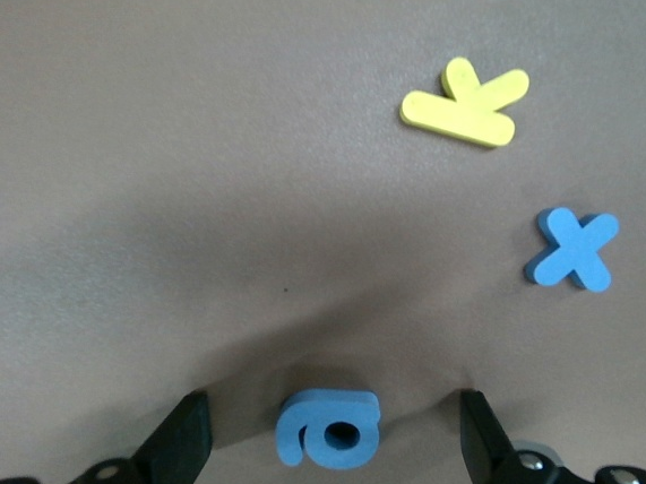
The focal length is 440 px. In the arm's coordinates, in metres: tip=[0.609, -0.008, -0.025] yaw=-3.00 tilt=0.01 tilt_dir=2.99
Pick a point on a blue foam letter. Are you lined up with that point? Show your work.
Blue foam letter: at (328, 429)
Where the gripper would land: (335, 404)
Offset right in the picture: about -0.001 m
Offset up in the picture: about 0.001 m
Picture right, in the arm's axes = (cos(yaw), sin(yaw)) = (cos(-3.00), sin(-3.00)) = (-0.990, -0.141)
Picture up, in the arm's axes = (-sin(yaw), cos(yaw)) = (0.141, -0.990)
Move = offset right * picture right + offset up * picture up = -0.001 * (-0.990, -0.141) + 0.001 * (0.141, -0.990) = (0.001, -0.001) m
Target = tip + move = (0.609, -0.008) + (0.001, -0.001) = (0.610, -0.009) m
Length of the move = sqrt(0.001^2 + (-0.001)^2) = 0.001 m
Lined up (within 0.02 m)? 0.001 < 0.02, so yes
